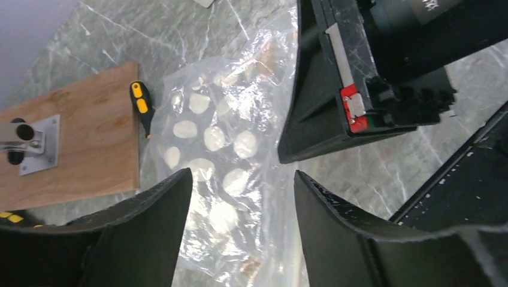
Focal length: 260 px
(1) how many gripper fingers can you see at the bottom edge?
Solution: There are two gripper fingers at the bottom edge.
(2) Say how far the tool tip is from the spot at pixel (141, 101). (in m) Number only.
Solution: 0.311
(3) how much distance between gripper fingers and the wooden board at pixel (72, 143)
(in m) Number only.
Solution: 0.438
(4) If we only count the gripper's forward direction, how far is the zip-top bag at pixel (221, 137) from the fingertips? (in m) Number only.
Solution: 0.144
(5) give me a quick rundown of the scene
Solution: A clear plastic bag with pale round pieces lies on a grey speckled surface, between the gripper's two dark fingers. To the left there's a wooden board with a metal fitting on it and a yellow-and-black item beside it. On the right is bulky black equipment with a red part on it.
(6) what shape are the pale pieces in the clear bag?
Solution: They're roundish, roughly circular to oval.
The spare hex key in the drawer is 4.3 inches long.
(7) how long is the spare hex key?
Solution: The spare hex key is 4.3 inches long.
